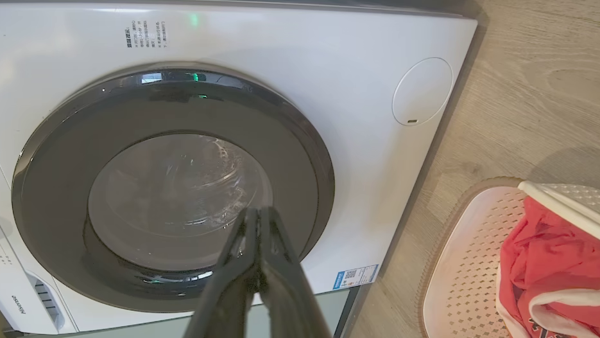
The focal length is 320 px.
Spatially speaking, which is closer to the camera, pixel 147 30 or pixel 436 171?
pixel 147 30

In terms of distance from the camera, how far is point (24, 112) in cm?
35.3

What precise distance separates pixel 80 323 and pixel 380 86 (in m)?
0.715

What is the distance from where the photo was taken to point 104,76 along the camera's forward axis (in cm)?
36.3

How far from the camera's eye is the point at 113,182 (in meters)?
0.452

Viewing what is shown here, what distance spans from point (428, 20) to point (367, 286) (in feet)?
2.213

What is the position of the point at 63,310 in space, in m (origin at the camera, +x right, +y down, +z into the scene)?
(-0.448, 0.271, 0.544)

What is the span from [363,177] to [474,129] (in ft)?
0.641

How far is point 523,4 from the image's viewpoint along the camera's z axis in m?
0.473

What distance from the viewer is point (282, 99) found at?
423mm

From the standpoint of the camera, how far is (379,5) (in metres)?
0.462

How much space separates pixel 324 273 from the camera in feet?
2.396

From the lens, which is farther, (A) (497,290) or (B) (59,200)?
(A) (497,290)

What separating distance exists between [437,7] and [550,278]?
39.7cm

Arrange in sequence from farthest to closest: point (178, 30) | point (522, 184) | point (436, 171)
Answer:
point (436, 171) → point (178, 30) → point (522, 184)

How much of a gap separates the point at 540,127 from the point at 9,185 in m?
0.743

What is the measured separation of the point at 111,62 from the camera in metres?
0.360

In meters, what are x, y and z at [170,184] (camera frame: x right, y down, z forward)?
(-0.214, 0.026, 0.501)

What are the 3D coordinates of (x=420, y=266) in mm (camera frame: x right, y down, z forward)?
(249, 206, 708)

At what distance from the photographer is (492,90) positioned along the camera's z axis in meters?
0.529

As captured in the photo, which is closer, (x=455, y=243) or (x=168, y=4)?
(x=168, y=4)

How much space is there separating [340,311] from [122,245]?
59.6 centimetres

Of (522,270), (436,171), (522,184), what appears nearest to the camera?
(522,184)
